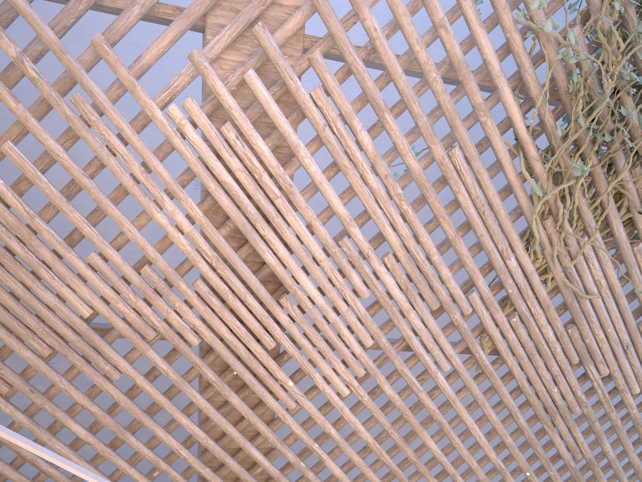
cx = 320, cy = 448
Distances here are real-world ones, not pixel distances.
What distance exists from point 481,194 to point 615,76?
436mm

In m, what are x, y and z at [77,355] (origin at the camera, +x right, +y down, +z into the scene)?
(-0.68, -0.26, 1.43)

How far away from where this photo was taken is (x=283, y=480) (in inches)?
69.4

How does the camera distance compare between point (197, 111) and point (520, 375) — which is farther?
point (520, 375)

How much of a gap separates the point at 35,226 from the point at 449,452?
1491 mm

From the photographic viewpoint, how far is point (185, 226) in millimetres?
1356

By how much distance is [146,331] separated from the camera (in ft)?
4.74

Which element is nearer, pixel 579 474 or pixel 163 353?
pixel 579 474

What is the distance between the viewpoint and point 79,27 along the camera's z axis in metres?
2.34

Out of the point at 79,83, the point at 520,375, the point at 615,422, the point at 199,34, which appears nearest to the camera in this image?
the point at 79,83

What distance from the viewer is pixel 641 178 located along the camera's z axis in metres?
1.62

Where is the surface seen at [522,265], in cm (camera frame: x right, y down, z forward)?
(65, -59, 166)

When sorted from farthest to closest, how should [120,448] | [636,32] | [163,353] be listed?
[120,448] → [163,353] → [636,32]

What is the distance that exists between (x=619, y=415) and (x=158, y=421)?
3.16m

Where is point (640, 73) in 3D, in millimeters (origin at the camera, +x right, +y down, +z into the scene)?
(930, -1092, 1501)

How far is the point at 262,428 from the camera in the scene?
1.66 m

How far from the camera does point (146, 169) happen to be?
1.33 m

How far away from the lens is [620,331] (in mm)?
1858

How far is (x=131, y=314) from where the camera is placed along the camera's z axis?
1418mm

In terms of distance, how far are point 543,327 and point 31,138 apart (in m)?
2.52

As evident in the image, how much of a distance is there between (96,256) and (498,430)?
4.70 ft

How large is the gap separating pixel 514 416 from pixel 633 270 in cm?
62

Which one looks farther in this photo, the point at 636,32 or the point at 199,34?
the point at 199,34
